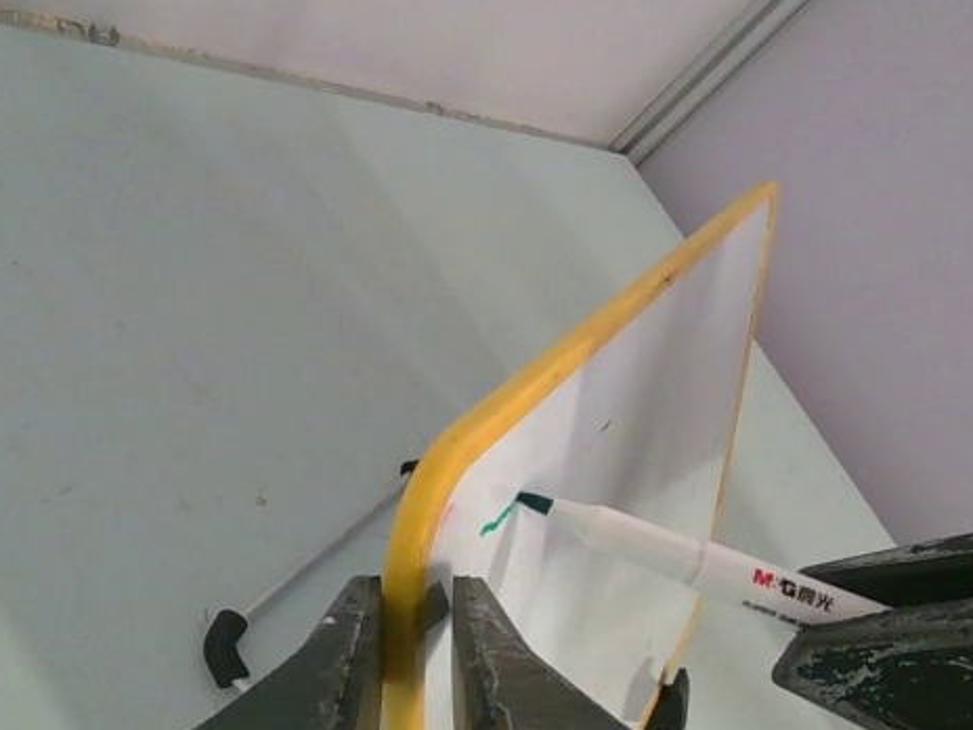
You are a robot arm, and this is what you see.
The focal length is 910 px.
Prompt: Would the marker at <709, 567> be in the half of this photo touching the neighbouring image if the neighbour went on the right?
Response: Yes

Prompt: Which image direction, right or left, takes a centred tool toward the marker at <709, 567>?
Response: Right

